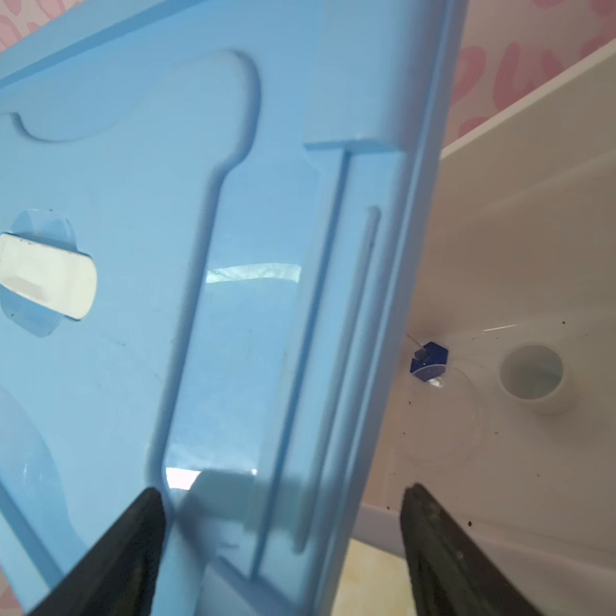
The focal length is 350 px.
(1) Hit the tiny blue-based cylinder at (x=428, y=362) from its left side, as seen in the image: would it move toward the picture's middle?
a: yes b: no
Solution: b
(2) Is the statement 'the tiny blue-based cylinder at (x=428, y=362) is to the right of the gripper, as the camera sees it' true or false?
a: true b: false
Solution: a
